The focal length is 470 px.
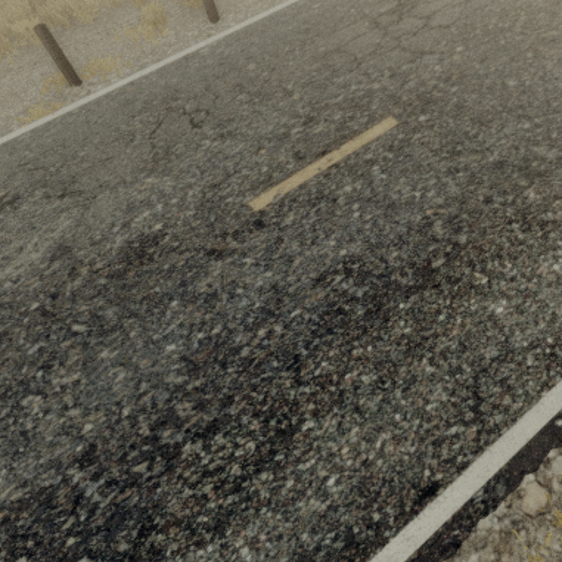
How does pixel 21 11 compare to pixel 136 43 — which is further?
pixel 21 11

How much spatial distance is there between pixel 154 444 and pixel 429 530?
2.47 m

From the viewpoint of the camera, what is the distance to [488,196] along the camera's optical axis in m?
5.11

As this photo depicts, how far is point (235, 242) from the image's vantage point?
17.8ft

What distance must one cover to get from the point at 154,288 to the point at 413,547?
350cm

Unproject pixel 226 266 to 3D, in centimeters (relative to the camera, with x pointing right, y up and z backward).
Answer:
(-57, 18, -530)

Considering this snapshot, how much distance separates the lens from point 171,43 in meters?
8.15

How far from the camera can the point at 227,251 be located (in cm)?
539

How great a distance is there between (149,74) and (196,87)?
99 centimetres

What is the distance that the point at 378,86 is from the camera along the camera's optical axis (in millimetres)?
6341

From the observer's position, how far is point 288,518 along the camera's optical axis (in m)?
4.03

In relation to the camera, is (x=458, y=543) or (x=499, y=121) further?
(x=499, y=121)

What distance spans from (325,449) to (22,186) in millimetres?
5208

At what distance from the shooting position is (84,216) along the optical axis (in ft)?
19.9

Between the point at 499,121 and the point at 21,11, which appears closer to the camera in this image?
the point at 499,121

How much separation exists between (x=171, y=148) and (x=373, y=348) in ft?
12.7

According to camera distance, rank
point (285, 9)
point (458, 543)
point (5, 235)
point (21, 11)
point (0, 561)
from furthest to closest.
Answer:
point (21, 11), point (285, 9), point (5, 235), point (0, 561), point (458, 543)

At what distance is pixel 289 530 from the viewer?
157 inches

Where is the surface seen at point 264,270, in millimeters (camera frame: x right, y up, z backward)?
(-148, 132, -5177)

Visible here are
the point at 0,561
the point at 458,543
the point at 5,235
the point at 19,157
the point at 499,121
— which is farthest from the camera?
the point at 19,157

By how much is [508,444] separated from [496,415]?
0.25 meters

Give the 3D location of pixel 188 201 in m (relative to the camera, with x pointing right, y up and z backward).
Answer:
(-1.10, 0.99, -5.88)

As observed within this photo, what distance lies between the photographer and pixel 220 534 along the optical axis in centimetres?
408
